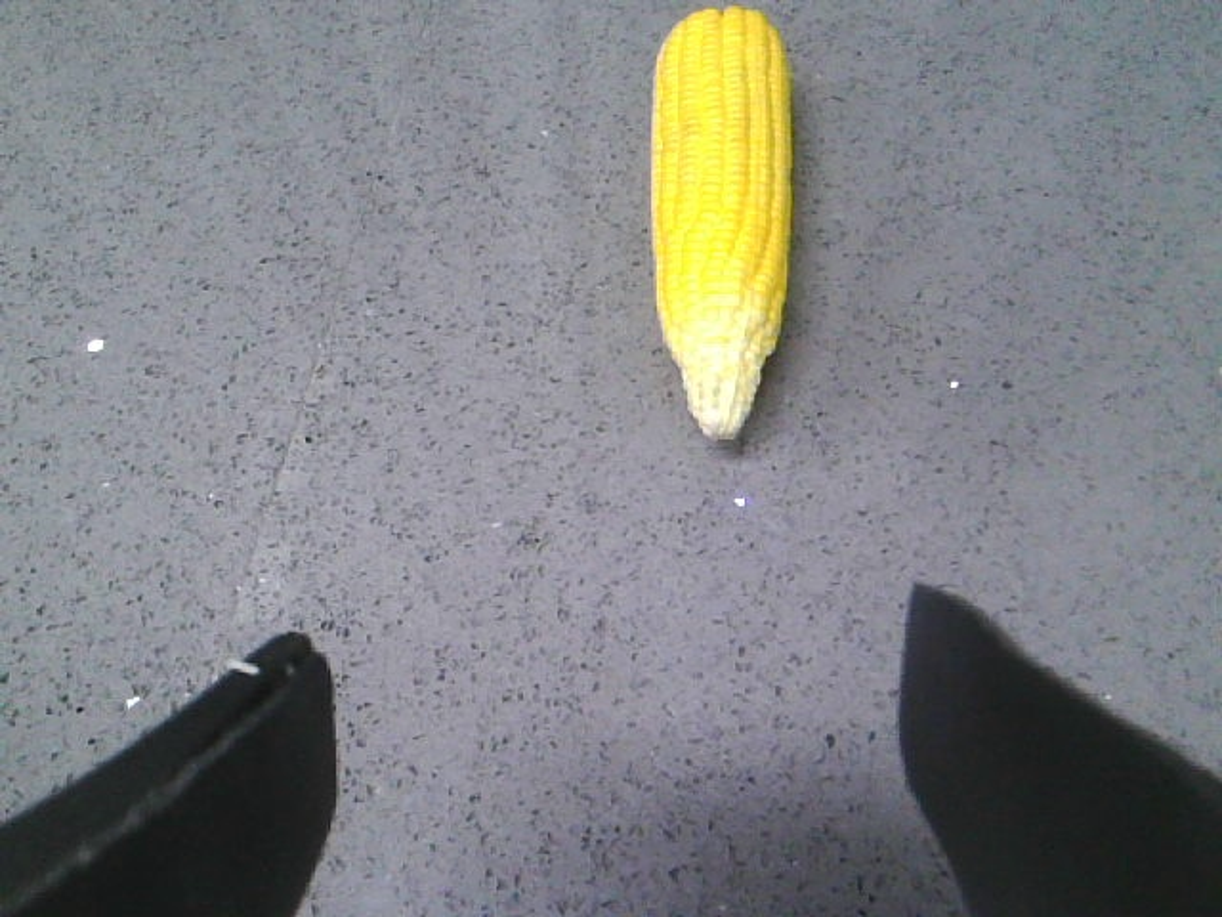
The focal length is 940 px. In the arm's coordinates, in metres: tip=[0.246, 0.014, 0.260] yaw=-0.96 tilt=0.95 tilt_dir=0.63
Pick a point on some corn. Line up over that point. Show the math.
Corn: at (722, 199)
Spot straight below the gripper: (648, 892)
Offset right in the image ≈ 0.033 m
Offset up in the image ≈ 0.195 m
Image right, in the arm's axes = (cos(yaw), sin(yaw)) = (cos(-0.96), sin(-0.96)) = (0.574, -0.819)
Image up, in the arm's axes = (-sin(yaw), cos(yaw)) = (0.819, 0.574)
Move = offset right × image right + offset up × image up = 0.033 × (0.574, -0.819) + 0.195 × (0.819, 0.574) = (0.179, 0.085) m
Goal = tip + move = (0.246, 0.014) + (0.179, 0.085) = (0.425, 0.099) m
Distance to move = √(0.179² + 0.085²) = 0.198 m
Lined up before moving (within 0.02 m)? 0.198 ≥ 0.02, so no
